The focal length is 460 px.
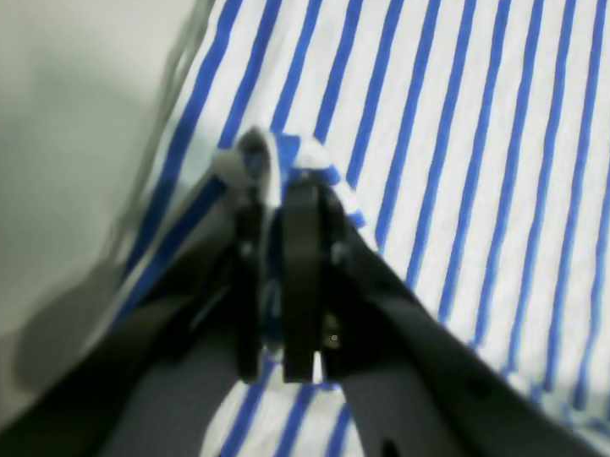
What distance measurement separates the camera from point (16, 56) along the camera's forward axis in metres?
0.15

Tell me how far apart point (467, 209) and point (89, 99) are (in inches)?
6.03

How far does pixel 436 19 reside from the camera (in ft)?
0.66

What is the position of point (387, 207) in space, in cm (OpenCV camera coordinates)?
(3.3, -0.8, 18.5)

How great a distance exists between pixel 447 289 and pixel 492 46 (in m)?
0.11

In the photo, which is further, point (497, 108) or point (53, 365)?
point (497, 108)

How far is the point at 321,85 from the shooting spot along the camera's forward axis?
18.3 cm

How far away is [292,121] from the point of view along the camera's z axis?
0.577 feet

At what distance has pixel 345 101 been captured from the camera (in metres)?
0.18

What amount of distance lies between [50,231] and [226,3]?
0.11m

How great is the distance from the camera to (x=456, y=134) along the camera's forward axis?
198 mm

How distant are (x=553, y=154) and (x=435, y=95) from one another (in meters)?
0.07

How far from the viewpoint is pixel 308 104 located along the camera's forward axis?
18.0 centimetres

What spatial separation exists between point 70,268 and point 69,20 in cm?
8.7

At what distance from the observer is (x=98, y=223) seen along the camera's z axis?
0.492ft

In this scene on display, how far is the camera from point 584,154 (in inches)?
8.63

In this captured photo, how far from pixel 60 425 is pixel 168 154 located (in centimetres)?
11.9

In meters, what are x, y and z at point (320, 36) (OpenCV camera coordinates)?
(0.006, -0.078, 0.185)

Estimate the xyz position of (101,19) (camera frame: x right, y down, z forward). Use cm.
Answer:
(-7.3, -7.5, 16.0)
